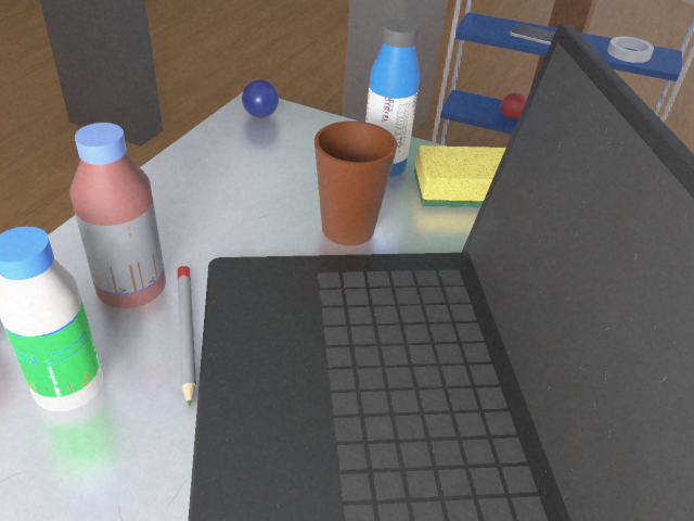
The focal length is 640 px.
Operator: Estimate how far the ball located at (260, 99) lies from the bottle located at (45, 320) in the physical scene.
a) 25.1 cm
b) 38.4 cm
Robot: b)
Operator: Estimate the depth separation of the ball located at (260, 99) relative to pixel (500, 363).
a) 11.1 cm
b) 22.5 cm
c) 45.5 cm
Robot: b)
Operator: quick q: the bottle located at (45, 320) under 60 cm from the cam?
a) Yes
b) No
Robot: a)
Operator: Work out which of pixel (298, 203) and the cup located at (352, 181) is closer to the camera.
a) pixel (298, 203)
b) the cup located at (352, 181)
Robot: b)
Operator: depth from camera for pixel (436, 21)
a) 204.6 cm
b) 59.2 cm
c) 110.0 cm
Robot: a)
